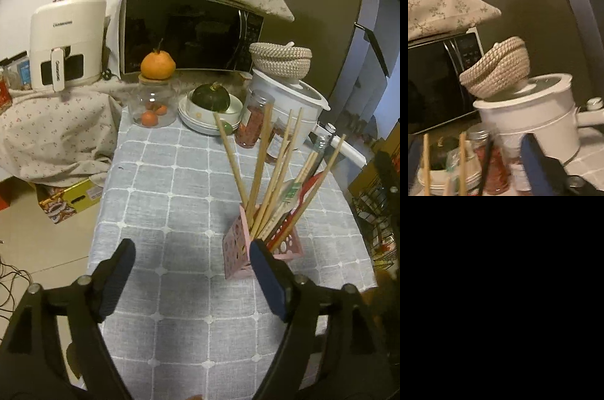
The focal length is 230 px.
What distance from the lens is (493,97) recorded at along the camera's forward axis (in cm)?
49.7

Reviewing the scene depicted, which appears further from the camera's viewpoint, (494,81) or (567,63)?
(567,63)

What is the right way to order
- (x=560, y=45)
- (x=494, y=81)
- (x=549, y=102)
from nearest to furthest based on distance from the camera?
(x=549, y=102), (x=494, y=81), (x=560, y=45)

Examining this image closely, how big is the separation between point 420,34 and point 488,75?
262 mm

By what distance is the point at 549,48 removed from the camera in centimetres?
71.2

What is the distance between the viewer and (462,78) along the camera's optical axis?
0.508 m

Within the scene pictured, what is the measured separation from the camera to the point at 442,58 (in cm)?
63.1

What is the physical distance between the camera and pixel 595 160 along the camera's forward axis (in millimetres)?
452

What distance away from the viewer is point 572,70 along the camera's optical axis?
26.10 inches

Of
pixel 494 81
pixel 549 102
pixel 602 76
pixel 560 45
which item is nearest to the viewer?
pixel 549 102

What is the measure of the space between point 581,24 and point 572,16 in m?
0.039

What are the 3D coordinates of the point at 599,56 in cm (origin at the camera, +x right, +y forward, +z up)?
(25.8, 57.2, 10.6)

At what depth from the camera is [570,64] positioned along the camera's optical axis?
0.666 metres

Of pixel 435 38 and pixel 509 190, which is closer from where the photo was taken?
pixel 509 190

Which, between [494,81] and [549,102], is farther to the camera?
[494,81]

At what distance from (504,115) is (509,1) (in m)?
0.521

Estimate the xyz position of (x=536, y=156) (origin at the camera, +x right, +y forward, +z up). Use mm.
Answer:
(14, 97, -25)

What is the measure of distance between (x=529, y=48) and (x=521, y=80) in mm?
322

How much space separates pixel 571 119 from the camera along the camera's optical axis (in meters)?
0.468

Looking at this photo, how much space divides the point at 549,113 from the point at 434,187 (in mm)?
287

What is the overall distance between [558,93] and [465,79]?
0.205 meters

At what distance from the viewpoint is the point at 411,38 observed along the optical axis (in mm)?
573

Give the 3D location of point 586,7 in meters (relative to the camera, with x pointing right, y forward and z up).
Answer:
(0.225, 0.546, 0.234)
